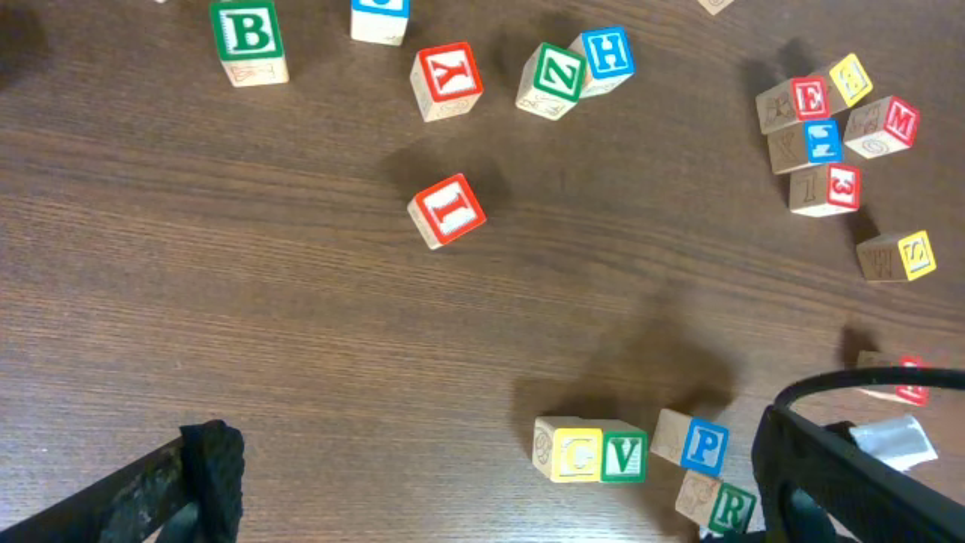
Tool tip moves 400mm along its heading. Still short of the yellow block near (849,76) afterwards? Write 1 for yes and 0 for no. 0
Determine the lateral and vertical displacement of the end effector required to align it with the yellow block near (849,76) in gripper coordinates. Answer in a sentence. The in-plane displacement from the gripper axis to the yellow block near (849,76) amounts to 26.7cm to the right and 4.5cm up.
